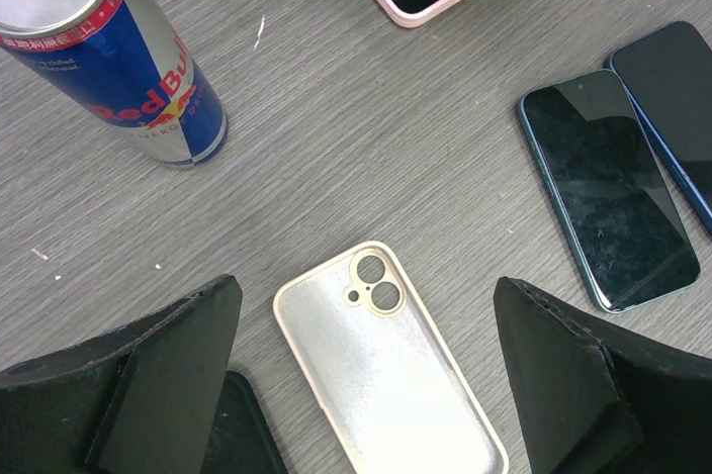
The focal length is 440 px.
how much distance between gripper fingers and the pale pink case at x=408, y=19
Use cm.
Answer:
20.5 cm.
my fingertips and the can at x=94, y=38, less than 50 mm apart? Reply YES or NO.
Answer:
NO.
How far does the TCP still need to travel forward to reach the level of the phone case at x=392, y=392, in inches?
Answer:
0.3 in.
